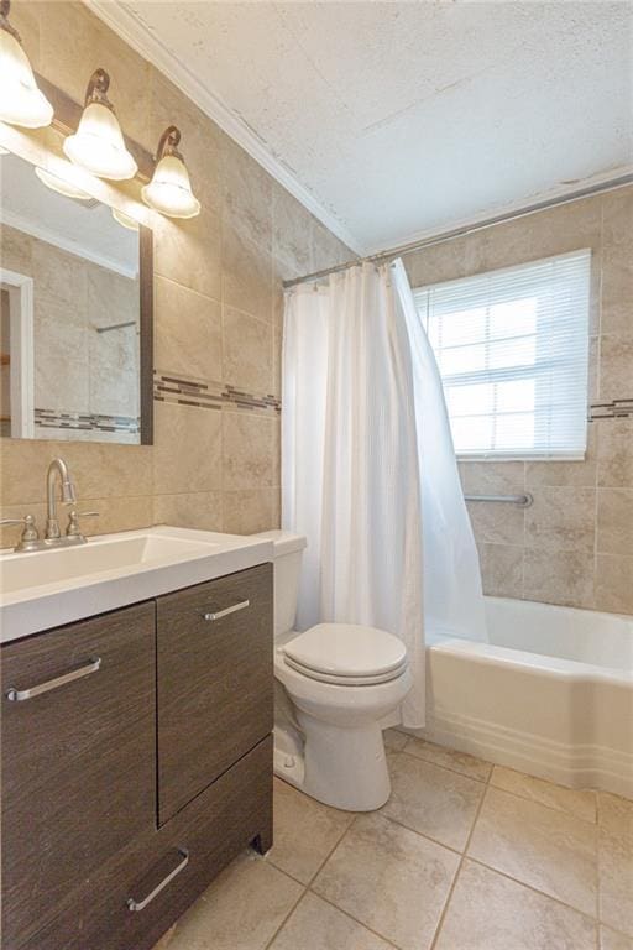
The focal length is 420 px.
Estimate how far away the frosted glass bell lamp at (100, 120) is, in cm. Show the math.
Opposite edges: (93, 72), (128, 180)
Actual span ≈ 29.9 cm
Span in pixels = sqrt((128 - 93)^2 + (180 - 72)^2) = 114 px
Depth = focal length * actual span / span in pixels = 420 * 29.9 / 114 = 110.2 cm
